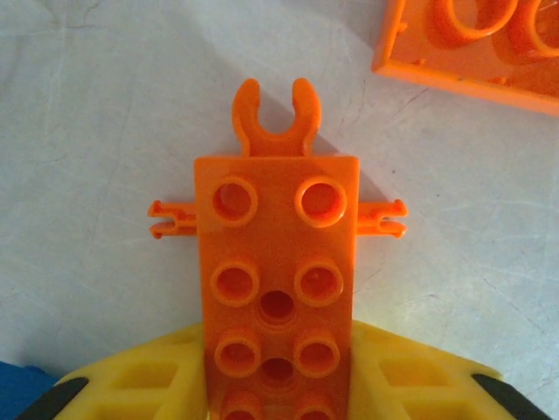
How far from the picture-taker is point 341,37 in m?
0.077

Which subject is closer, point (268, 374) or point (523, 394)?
point (268, 374)

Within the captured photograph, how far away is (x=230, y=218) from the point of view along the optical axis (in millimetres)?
65

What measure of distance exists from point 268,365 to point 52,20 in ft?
0.302

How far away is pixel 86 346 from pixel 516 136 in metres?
0.125

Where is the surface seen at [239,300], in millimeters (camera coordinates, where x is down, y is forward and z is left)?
(17, 67, 7)

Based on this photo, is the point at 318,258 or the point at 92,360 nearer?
the point at 318,258

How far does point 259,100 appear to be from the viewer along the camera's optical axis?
0.245 ft

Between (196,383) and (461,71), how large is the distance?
0.084 m

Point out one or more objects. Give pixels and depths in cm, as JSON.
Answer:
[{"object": "orange clip brick", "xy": [278, 262], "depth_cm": 6.8}]

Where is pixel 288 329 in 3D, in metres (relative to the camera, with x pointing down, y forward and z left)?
(0.024, 0.071, -0.003)

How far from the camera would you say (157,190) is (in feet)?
0.281

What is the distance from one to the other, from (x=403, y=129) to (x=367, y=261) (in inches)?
1.32

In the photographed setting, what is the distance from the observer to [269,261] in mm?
68

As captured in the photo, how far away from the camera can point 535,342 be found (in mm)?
93

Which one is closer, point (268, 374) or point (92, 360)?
point (268, 374)

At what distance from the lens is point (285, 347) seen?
2.82 inches

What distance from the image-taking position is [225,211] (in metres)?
0.067
